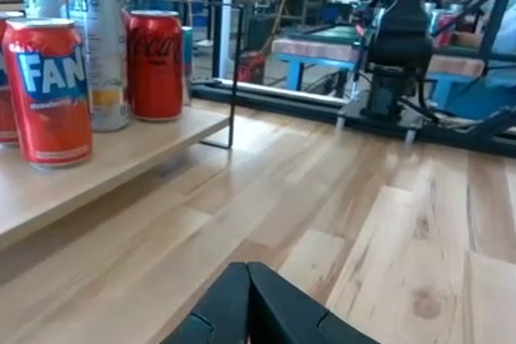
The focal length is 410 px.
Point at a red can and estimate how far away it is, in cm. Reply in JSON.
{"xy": [43, 50], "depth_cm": 31.3}
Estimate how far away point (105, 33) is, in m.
0.403
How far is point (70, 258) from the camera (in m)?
0.328
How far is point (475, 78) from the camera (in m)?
1.523
